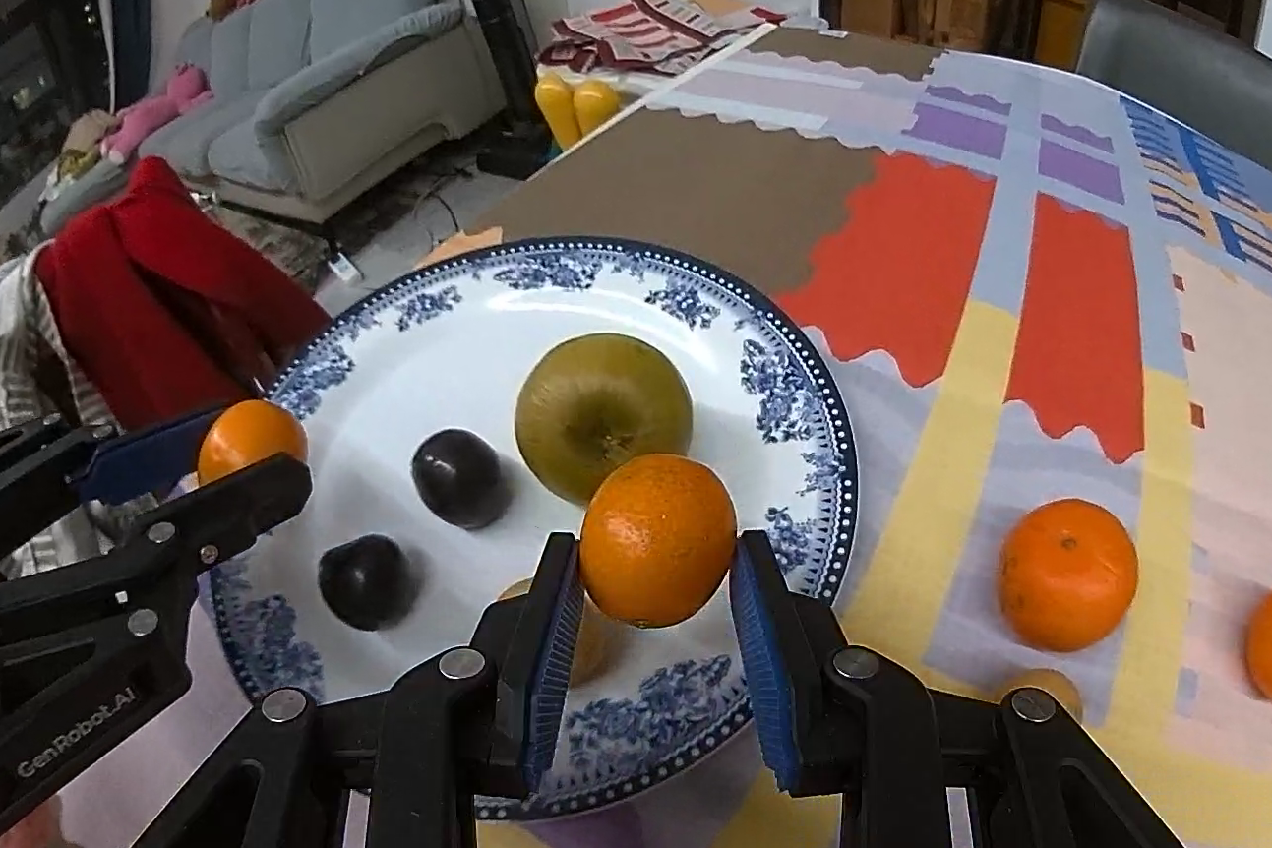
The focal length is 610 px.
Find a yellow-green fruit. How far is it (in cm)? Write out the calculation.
Location: (606, 398)
Endpoints: (519, 451), (676, 371)
Apparent size = sqrt((676 - 519)^2 + (451 - 371)^2) = 176 px
True size ≈ 4.7 cm
Depth = focal length * true size / apparent size = 610 * 4.7 / 176 = 16.3 cm
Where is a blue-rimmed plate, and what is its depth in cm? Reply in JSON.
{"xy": [437, 350], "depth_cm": 22.9}
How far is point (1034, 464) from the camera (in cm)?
17.4
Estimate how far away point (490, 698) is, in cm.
7.4
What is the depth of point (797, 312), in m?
0.233
